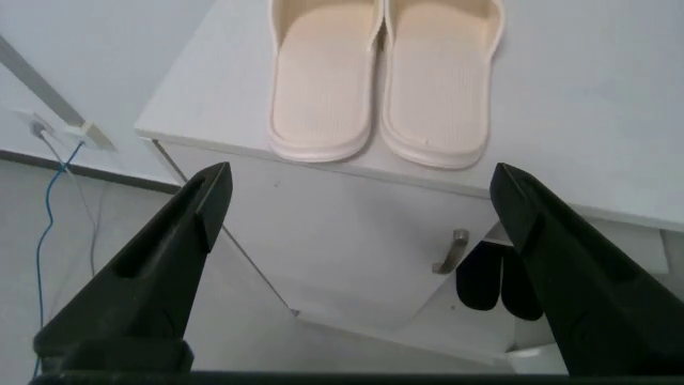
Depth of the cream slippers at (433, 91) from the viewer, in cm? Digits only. 25.8
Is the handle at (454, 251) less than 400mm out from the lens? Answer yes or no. yes
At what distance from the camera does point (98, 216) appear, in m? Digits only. 1.135
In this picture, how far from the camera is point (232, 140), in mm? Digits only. 243
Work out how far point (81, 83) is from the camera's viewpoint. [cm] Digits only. 71.7
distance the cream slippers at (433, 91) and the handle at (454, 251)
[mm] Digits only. 130
